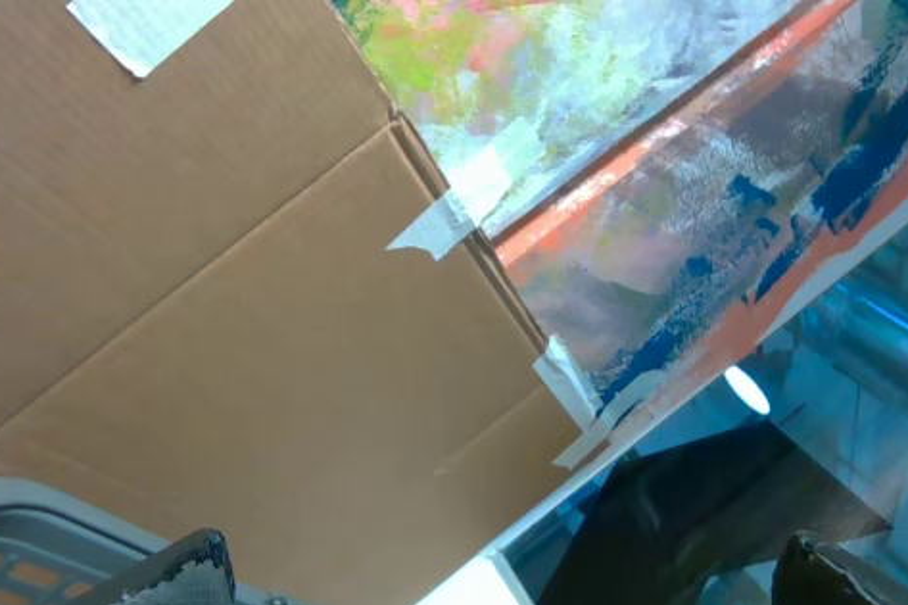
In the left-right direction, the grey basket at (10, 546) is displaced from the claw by 28.5 centimetres left.
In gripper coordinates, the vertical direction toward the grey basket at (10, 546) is down.
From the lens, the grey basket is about 36.0 centimetres away.
